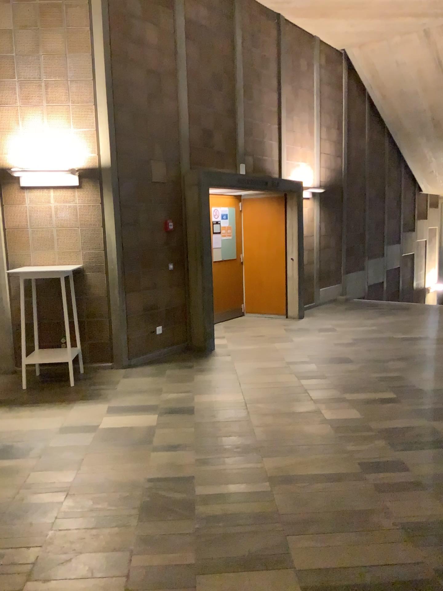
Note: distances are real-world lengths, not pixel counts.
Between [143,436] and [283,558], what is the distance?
1622 mm

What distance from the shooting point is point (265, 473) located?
10.1ft

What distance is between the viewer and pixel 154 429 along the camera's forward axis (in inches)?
149

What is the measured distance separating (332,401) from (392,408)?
50cm

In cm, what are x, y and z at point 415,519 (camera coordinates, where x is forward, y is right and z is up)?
(256, 102, -120)

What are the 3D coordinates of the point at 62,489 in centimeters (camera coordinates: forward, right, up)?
(293, -95, -120)

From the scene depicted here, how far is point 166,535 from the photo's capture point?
2.49 m

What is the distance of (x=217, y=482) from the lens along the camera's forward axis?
298 cm

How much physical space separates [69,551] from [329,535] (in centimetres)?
128

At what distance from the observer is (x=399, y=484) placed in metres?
2.89

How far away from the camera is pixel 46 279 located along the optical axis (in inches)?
196

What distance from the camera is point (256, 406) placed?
423 centimetres

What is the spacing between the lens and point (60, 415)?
4074 millimetres

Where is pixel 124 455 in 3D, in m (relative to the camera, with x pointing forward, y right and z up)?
(3.36, -0.66, -1.14)

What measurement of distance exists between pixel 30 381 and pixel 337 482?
3229 millimetres

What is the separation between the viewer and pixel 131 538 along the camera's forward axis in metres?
2.47
